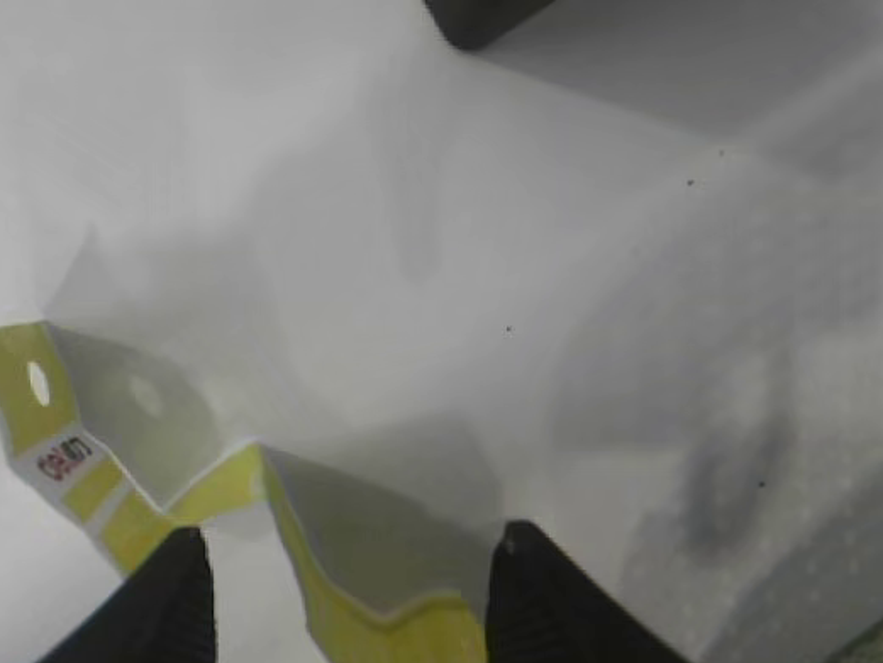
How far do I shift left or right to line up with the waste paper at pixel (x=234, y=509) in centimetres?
Roughly 2.2 cm left for the waste paper at pixel (x=234, y=509).
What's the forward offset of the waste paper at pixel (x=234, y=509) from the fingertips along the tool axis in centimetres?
The waste paper at pixel (x=234, y=509): 4.0 cm.
